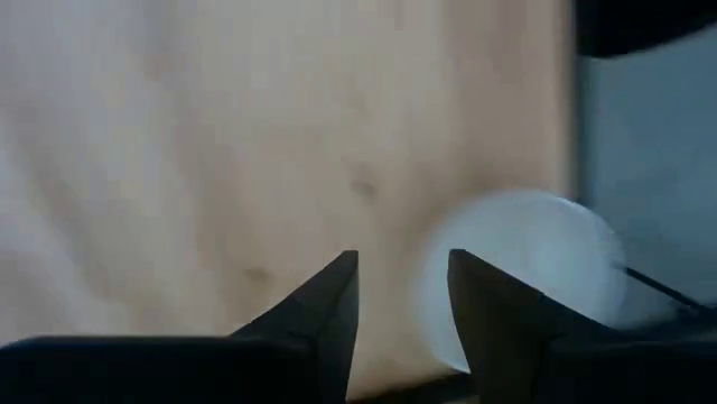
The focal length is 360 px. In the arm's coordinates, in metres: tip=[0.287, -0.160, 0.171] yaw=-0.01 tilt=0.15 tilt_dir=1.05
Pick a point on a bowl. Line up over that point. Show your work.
Bowl: at (527, 269)
Going straight down, the gripper lands at: (357, 177)
Offset right in the picture ≈ 0.160 m
Offset up in the picture ≈ -0.092 m
Picture right, in the arm's axes = (cos(yaw), sin(yaw)) = (cos(-0.01), sin(-0.01)) = (1.000, -0.010)
Picture up, in the arm's axes = (-sin(yaw), cos(yaw)) = (0.010, 1.000)
Move = offset right × picture right + offset up × picture up = 0.160 × (1.000, -0.010) + (-0.092) × (0.010, 1.000) = (0.159, -0.094) m
Goal = tip + move = (0.287, -0.160) + (0.159, -0.094) = (0.446, -0.254) m
Length of the move = √(0.159² + (-0.094)²) = 0.185 m
Lined up before the move (within 0.02 m)? 0.185 ≥ 0.02, so no
